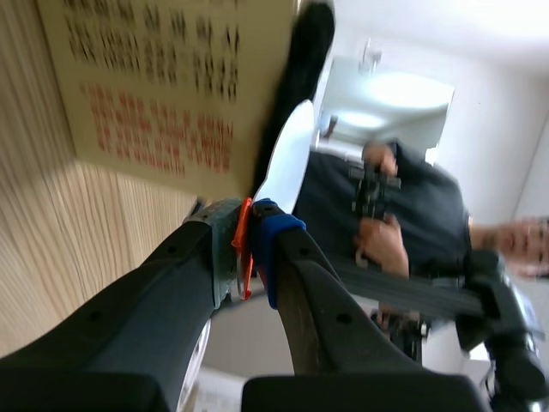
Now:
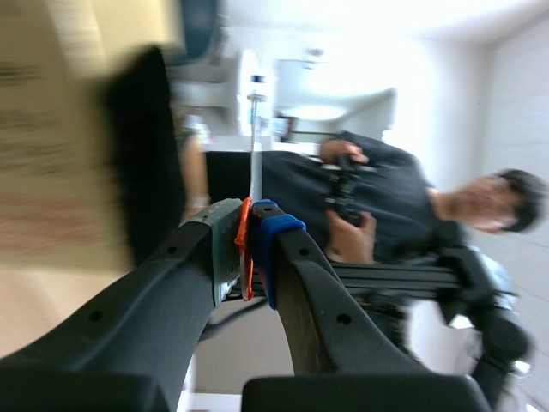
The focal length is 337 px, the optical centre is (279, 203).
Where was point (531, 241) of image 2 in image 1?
out of view
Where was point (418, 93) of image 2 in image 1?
[471, 116]
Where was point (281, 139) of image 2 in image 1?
[322, 137]
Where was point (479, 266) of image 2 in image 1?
[510, 299]
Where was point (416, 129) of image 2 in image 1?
[461, 152]
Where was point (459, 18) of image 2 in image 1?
[533, 47]
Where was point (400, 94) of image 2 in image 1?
[452, 115]
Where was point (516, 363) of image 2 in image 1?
[533, 405]
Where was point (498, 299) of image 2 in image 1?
[523, 337]
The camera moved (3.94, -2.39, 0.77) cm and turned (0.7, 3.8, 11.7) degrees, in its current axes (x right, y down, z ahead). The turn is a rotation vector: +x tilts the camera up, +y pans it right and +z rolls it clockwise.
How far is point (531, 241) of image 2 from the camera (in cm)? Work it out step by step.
Same point in image 1: out of view, so can't triangulate
Estimated depth ~ 195.5 cm
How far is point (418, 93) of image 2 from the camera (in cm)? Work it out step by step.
Same point in image 1: (471, 116)
Lens distortion: small
With the camera's turn undone = (471, 116) rotated by (-0.7, -3.8, -11.7) degrees = (422, 90)
Parallax in x = 422 - 418 = 4 px, too small to triangulate
Estimated depth ~ 249.6 cm
